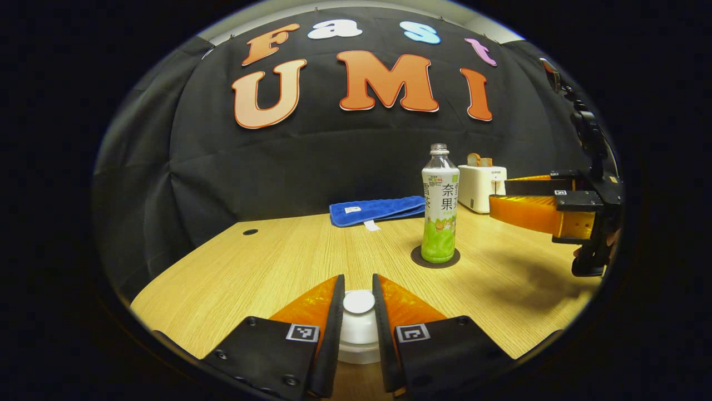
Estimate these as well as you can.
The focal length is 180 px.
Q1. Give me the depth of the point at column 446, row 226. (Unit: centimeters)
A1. 26.0 centimeters

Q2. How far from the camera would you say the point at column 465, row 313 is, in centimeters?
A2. 14.8 centimeters

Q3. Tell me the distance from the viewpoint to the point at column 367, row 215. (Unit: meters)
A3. 0.568 meters

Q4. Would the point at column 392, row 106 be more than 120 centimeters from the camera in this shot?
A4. no

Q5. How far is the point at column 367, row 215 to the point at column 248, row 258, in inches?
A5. 15.0 inches

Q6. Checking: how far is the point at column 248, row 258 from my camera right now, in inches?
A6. 14.1 inches

